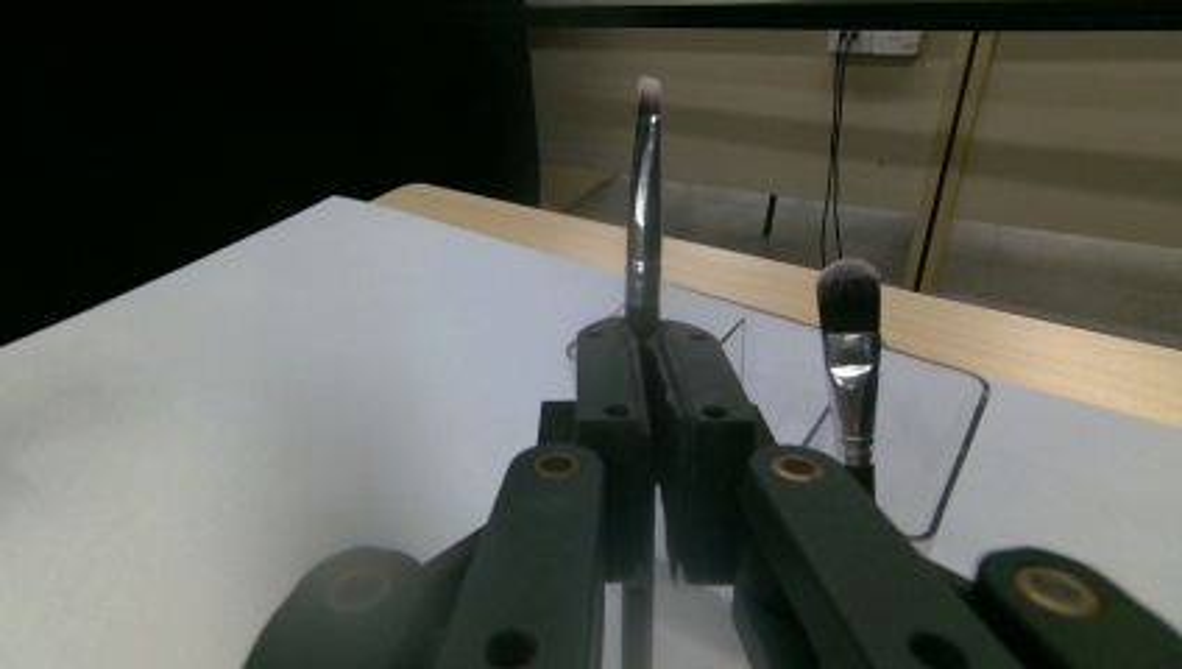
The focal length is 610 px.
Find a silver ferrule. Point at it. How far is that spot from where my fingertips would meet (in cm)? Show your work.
Where the fingertips would meet: pixel (637, 368), depth ≈ 11.2 cm
Silver ferrule: pixel (851, 347), depth ≈ 20.3 cm
Forward = object depth − fingertip depth = 20.3 − 11.2 = 9.1 cm
Right of the fingertips ≈ 7.9 cm
Down from the fingertips ≈ -0.2 cm
Straight-line distance = √(forward² + right² + down²) = √(9.1² + 7.9² + (-0.2)²) = 12.1 cm
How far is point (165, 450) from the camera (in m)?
0.355
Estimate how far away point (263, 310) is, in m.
0.473
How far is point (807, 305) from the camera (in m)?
0.435
